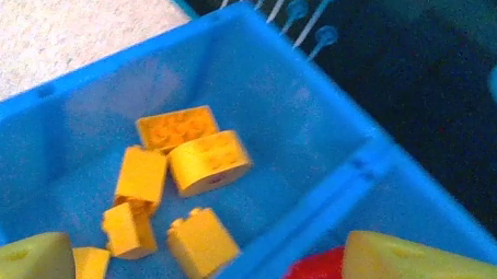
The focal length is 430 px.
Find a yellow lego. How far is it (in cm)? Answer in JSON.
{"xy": [201, 244], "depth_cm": 29.4}
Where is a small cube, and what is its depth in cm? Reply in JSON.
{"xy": [92, 260], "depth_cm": 26.8}
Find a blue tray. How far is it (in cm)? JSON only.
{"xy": [36, 170], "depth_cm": 28.5}
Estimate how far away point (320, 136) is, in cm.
30.7
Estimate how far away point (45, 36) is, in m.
0.408
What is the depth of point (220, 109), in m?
0.381
